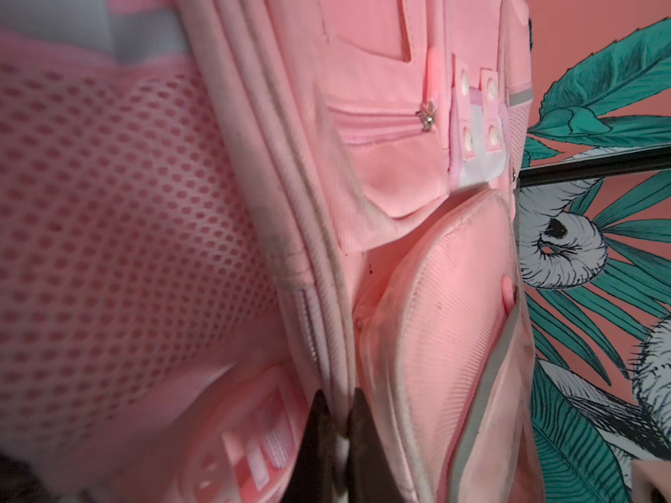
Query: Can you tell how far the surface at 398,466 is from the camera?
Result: 12.2cm
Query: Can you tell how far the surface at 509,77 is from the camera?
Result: 23.6cm
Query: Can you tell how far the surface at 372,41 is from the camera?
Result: 9.6cm
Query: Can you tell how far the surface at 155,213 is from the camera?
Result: 6.1cm
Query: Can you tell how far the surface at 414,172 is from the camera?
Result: 11.3cm
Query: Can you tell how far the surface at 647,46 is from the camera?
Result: 31.5cm
